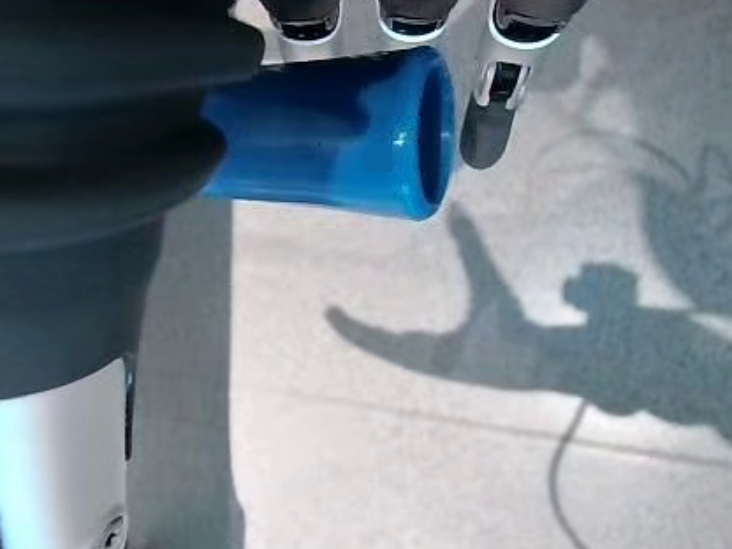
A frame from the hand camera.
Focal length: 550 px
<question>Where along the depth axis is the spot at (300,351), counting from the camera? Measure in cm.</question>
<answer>47.1 centimeters</answer>
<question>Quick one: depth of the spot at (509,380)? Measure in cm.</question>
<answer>42.3 centimeters</answer>
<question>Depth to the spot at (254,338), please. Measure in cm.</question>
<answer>48.4 centimeters</answer>
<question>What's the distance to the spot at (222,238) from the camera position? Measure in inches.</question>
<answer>19.2 inches</answer>
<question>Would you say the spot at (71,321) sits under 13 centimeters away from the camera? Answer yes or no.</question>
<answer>Yes</answer>
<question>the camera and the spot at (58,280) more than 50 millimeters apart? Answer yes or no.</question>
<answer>Yes</answer>
